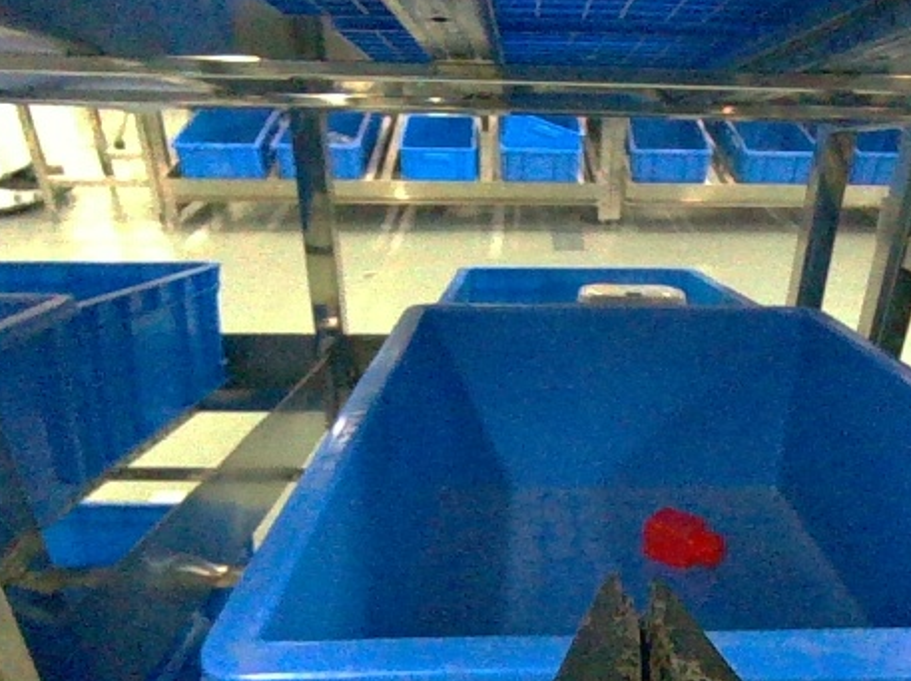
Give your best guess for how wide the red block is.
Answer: roughly 0.06 metres
